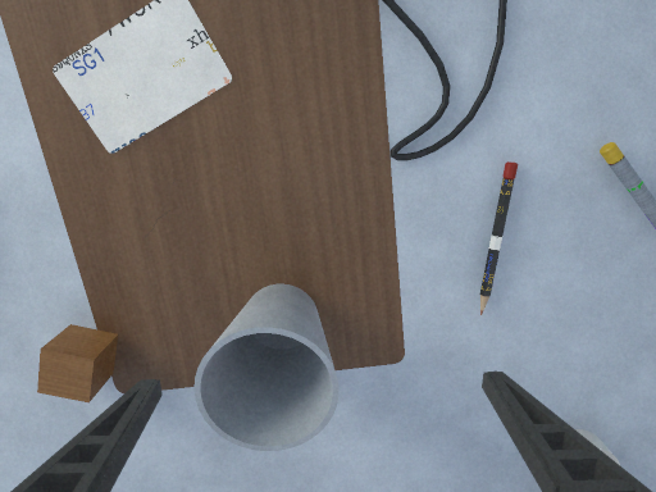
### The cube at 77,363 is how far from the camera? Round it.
25 cm

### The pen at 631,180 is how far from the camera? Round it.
25 cm

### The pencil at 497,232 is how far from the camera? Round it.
26 cm

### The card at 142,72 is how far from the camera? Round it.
23 cm

